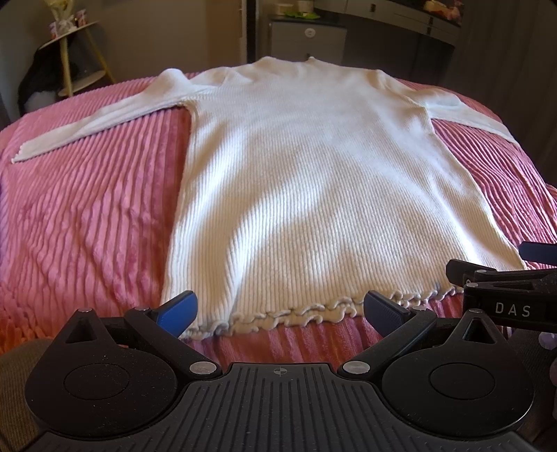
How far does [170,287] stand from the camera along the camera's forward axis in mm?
204

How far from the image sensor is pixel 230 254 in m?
0.223

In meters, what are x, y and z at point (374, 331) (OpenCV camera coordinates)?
(0.078, 0.083, 0.190)

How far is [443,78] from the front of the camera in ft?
4.035

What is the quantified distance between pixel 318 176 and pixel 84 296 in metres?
0.274

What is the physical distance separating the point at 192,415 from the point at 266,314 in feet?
0.510

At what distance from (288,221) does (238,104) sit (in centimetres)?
23.8

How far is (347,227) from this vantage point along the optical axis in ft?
0.801

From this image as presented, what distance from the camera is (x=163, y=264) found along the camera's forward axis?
0.223 m

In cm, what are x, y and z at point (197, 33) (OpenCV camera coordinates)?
(-55.3, -134.3, 134.1)

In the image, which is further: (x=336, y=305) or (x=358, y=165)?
(x=358, y=165)

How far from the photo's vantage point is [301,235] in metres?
0.239

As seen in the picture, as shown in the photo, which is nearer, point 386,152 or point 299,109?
point 386,152

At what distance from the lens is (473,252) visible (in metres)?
0.228

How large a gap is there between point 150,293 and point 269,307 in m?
0.107

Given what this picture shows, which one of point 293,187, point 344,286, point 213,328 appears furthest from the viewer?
point 293,187

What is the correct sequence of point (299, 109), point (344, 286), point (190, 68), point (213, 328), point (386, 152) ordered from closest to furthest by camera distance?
point (213, 328)
point (344, 286)
point (386, 152)
point (299, 109)
point (190, 68)

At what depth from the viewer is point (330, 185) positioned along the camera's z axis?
27.3 centimetres

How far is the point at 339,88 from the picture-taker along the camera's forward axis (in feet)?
1.412

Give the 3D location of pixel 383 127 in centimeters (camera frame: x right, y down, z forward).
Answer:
(16.2, -15.9, 35.6)

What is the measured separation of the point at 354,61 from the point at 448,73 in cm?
68.0

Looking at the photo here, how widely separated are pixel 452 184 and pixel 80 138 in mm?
585

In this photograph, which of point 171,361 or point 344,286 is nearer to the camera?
point 171,361
